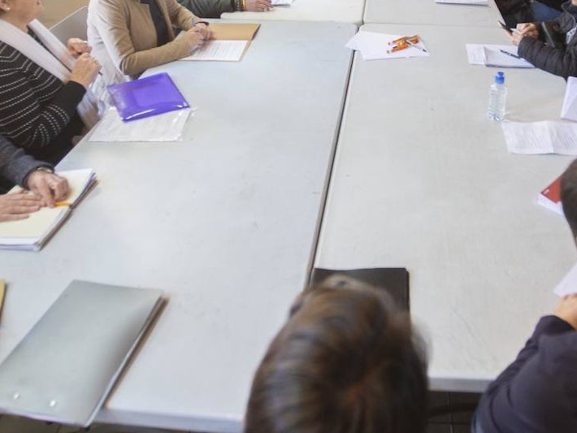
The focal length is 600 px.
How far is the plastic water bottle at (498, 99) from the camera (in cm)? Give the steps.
Edges: (499, 70), (495, 121)
Real size ≈ 18.8 cm
Size in pixels = √((499 − 495)² + (121 − 70)²) = 51 px
Distance from the camera = focal length × real size / size in pixels = 600 × 18.8 / 51 = 221.2 cm
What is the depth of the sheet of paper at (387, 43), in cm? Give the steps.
Edges: (345, 44), (428, 52)
Real size ≈ 38.6 cm
Size in pixels = √((428 − 345)² + (52 − 44)²) = 83 px
Distance from the camera = focal length × real size / size in pixels = 600 × 38.6 / 83 = 279.0 cm
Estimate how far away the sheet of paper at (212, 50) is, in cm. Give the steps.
Edges: (184, 58), (241, 59)
Real size ≈ 26.7 cm
Size in pixels = √((241 − 184)² + (59 − 58)²) = 57 px
Distance from the camera = focal length × real size / size in pixels = 600 × 26.7 / 57 = 281.1 cm
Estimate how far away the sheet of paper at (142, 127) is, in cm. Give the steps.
Edges: (94, 126), (186, 125)
Real size ≈ 32.6 cm
Size in pixels = √((186 − 94)² + (126 − 125)²) = 92 px
Distance from the camera = focal length × real size / size in pixels = 600 × 32.6 / 92 = 212.6 cm
